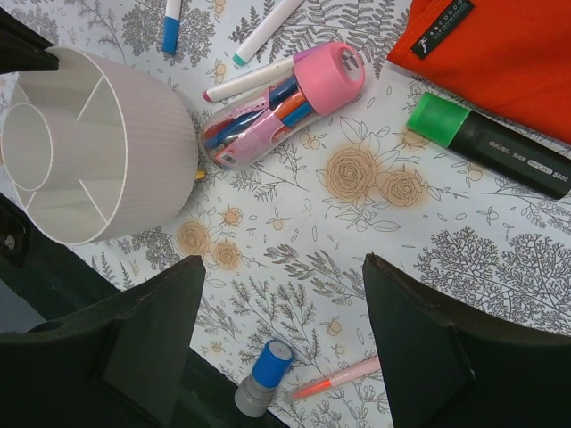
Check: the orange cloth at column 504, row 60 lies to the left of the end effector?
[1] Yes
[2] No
[2]
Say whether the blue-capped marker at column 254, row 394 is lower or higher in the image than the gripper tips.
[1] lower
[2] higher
[1]
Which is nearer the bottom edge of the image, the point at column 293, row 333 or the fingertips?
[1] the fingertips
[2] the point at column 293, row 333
[2]
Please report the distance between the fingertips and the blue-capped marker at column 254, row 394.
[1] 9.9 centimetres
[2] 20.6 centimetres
[2]
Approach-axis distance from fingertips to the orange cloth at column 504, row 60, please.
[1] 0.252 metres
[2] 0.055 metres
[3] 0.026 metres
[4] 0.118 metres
[4]
